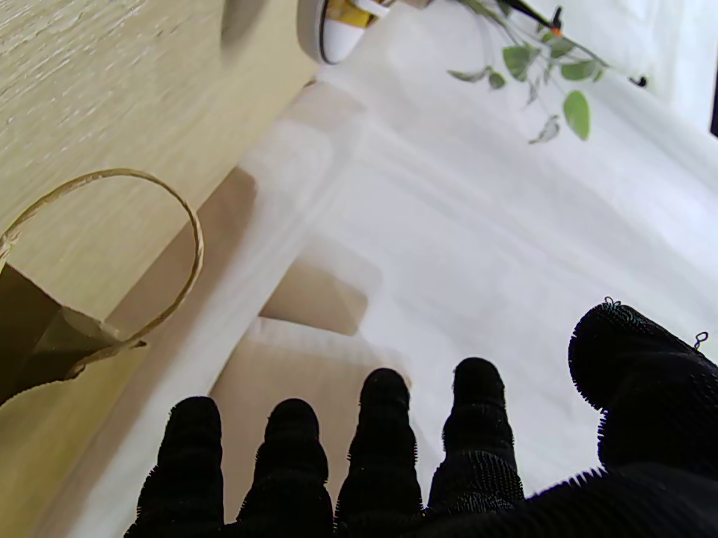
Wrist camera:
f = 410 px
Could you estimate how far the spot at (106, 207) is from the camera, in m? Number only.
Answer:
0.354
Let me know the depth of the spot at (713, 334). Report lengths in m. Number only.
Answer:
0.759
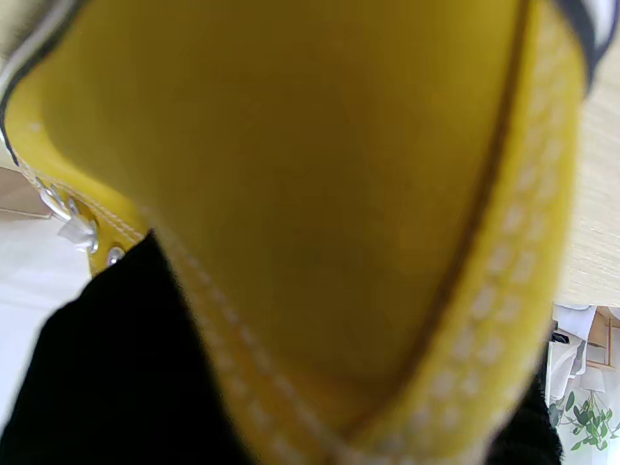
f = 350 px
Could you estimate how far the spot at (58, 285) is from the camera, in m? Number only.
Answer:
0.432
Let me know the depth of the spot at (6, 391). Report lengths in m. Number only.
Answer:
0.400
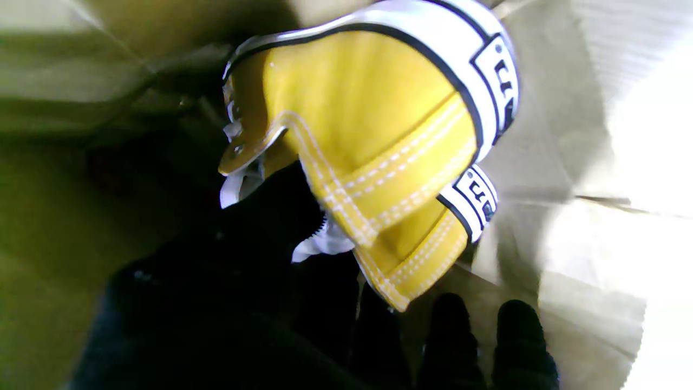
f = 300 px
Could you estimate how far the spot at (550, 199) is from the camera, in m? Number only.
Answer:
0.118
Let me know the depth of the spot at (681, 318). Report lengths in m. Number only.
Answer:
0.109
